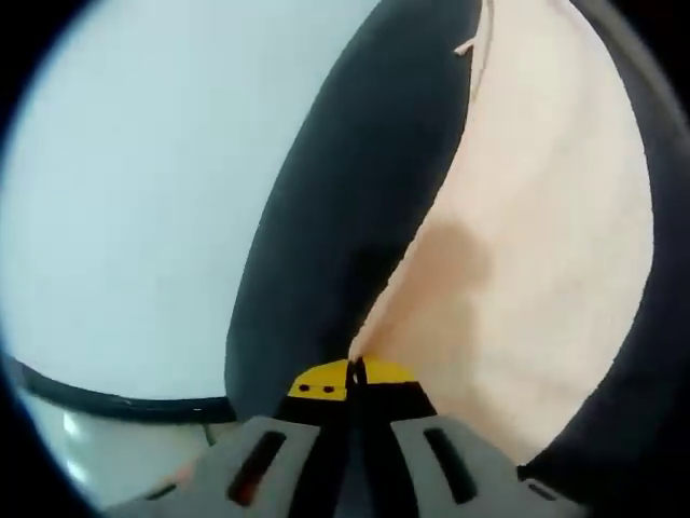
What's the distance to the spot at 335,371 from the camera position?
That's 104 mm.
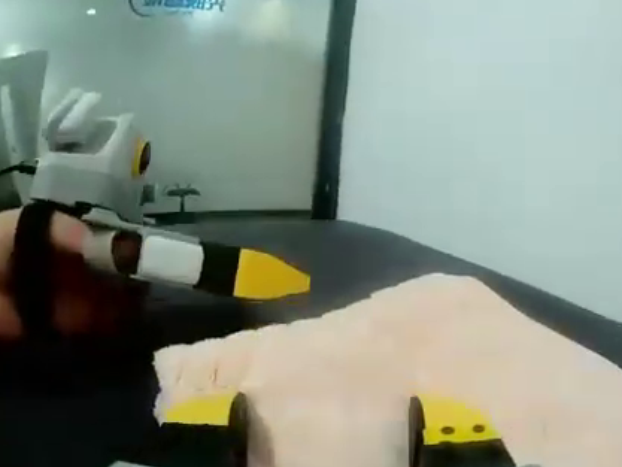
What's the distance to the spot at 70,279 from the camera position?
That's 142 mm.
